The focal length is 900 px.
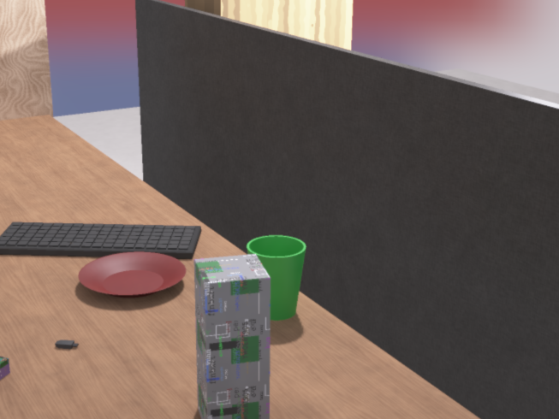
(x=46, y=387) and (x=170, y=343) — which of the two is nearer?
(x=46, y=387)

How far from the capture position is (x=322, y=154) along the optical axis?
6.066 ft

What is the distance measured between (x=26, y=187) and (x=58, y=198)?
11.1cm

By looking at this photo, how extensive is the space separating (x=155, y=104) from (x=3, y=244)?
1083mm

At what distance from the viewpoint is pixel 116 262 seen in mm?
1511

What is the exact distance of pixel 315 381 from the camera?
1.179 meters

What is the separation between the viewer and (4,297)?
4.624 feet

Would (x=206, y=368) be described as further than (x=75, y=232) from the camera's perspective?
No

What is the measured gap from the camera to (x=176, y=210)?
1.793 metres

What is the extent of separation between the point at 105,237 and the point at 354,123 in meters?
0.516

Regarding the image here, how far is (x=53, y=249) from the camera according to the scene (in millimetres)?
1563

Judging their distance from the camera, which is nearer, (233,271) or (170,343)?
(233,271)

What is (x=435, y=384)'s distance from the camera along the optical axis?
1.644 m

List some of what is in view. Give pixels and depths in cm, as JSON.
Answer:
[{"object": "keyboard", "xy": [96, 239], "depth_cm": 159.6}, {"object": "cup", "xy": [281, 271], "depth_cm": 130.6}, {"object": "plate", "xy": [132, 274], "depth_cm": 148.9}]

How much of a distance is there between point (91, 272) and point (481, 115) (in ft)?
2.206

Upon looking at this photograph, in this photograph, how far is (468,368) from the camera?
61.18 inches

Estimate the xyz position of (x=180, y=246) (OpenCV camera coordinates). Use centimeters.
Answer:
(-17.3, 6.5, 157.0)

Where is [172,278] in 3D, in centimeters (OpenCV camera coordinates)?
(-17.3, 11.1, 145.6)
